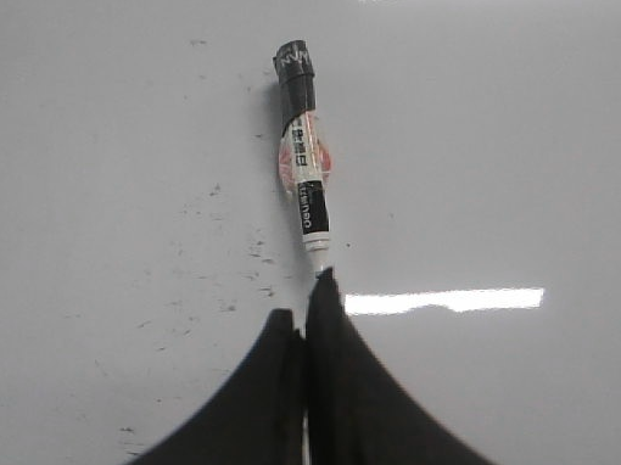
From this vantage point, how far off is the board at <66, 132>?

Roughly 35 cm.

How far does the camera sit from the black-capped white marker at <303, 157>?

32 cm or so.

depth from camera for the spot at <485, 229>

It's about 34 cm away.

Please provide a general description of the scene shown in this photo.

A white marker with a black cap rests against a pale, glossy surface that resembles a whiteboard. The surface bears scattered dark smudges, mostly on the left, and a bright strip of reflected light on the right. A dark, blurred, pointed shape, probably part of the gripper, extends up from the bottom edge.

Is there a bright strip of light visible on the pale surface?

Yes, there is.

